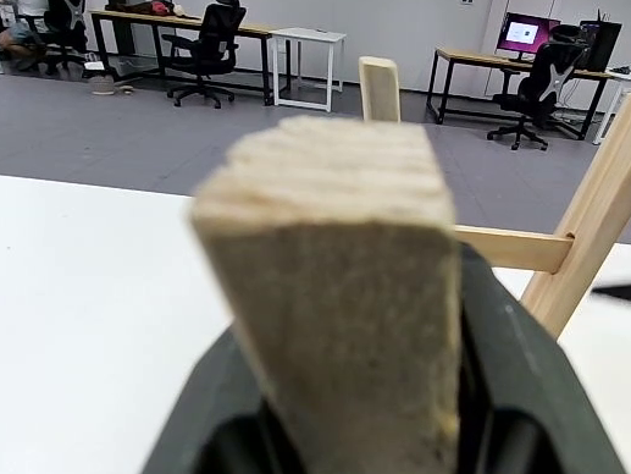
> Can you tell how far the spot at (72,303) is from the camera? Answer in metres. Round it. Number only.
0.36
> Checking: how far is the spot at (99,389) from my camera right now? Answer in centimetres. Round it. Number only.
29
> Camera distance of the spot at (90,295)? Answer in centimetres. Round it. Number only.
37
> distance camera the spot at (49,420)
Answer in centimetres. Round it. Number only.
27
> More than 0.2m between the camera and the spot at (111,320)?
Yes
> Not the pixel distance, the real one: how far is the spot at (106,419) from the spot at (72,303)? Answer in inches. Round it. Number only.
5
